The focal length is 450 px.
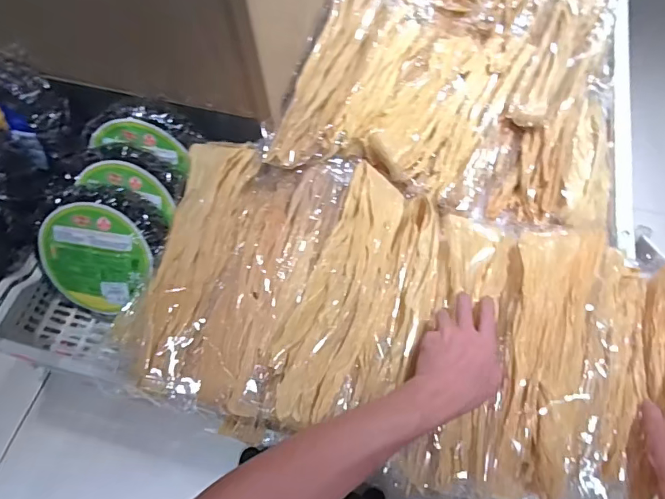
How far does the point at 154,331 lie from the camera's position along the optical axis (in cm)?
54.5

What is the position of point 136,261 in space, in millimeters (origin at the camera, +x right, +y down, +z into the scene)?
(-282, 17, 664)

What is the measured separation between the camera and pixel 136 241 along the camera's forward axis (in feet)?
2.14

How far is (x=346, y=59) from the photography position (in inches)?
27.77

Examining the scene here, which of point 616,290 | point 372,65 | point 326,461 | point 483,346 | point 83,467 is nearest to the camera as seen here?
point 326,461

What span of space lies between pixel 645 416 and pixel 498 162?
16.92 inches

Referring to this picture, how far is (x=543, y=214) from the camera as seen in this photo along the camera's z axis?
2.308 feet

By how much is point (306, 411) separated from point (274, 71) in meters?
0.46

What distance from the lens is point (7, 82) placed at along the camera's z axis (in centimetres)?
72.0

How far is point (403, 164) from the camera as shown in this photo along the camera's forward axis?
0.69 m

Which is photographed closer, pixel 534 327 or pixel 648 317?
pixel 534 327

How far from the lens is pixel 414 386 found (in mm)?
468

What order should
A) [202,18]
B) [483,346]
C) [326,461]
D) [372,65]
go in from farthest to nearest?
1. [372,65]
2. [202,18]
3. [483,346]
4. [326,461]

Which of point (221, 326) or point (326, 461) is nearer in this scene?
point (326, 461)

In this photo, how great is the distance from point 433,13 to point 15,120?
2.430 ft

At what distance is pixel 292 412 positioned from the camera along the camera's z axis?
0.53 m

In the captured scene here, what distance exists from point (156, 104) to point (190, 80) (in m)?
0.07

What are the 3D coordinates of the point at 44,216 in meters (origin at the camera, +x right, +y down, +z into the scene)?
(-0.417, -0.048, 0.673)

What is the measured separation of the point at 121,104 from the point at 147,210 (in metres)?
0.18

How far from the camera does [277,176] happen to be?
69.4 cm

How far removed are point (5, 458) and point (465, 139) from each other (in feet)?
6.11

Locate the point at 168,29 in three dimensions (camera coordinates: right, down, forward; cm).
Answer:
(-22.1, -29.7, 62.1)

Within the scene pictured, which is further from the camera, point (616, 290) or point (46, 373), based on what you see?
point (46, 373)
